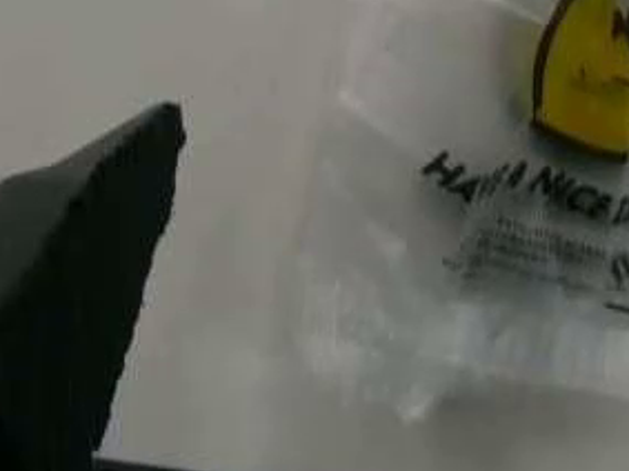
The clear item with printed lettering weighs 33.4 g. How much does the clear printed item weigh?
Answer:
It weighs 33.4 g.
Could you check if the spot at (x=381, y=467) is closer to the camera than 80 centimetres?
Answer:
Yes
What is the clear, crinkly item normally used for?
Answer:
It is normally used for holding or carrying things.
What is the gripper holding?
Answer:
Nothing that can be seen
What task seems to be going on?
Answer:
Reaching for a plastic bag
Is the bag at (x=587, y=74) at less than 97 centimetres from the camera?
Answer:
Yes
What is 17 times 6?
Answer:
102
Out of the spot at (x=305, y=432) and the spot at (x=623, y=252), which one is the farther away?
Answer:
The spot at (x=305, y=432)
